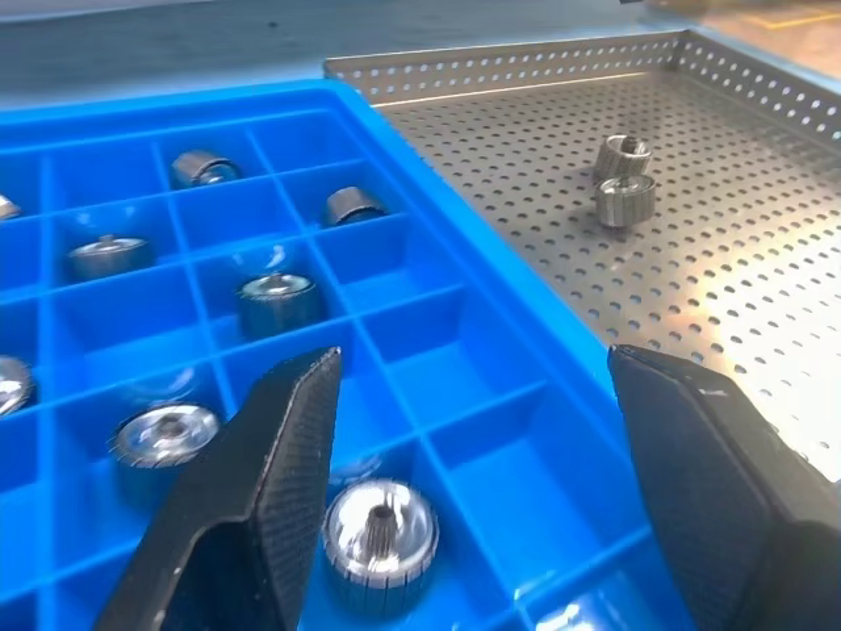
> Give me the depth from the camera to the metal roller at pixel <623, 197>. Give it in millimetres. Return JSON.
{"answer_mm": 316}
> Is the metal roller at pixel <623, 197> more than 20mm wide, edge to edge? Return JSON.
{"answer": true}
